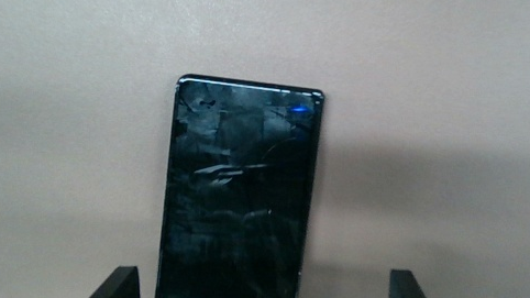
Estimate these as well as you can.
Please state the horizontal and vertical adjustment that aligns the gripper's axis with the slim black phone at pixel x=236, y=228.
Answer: 1.8 centimetres to the left, then 0.4 centimetres up
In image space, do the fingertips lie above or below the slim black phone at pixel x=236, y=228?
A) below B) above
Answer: A
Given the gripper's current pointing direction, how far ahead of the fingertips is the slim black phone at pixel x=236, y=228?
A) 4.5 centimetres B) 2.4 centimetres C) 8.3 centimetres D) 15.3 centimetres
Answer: A
